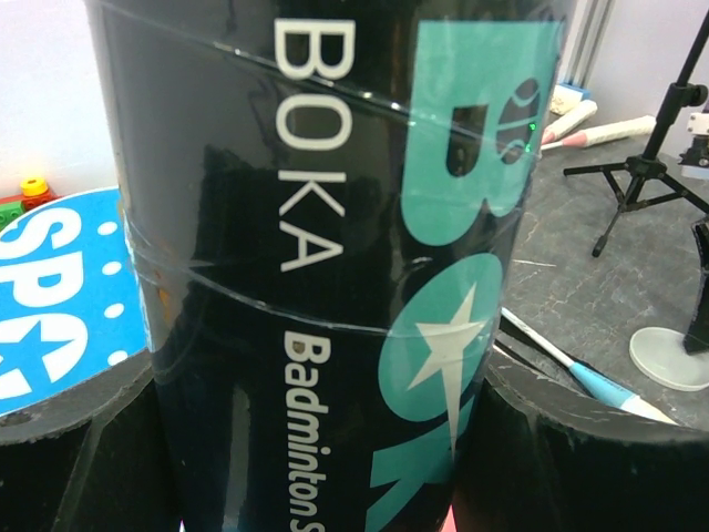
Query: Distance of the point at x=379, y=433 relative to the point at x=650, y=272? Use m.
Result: 0.541 m
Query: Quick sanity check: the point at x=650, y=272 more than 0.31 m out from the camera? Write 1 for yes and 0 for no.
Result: 1
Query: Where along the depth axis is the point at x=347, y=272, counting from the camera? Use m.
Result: 0.063 m
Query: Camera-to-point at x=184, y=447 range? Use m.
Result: 0.085 m
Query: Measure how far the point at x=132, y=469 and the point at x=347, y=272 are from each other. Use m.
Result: 0.062 m
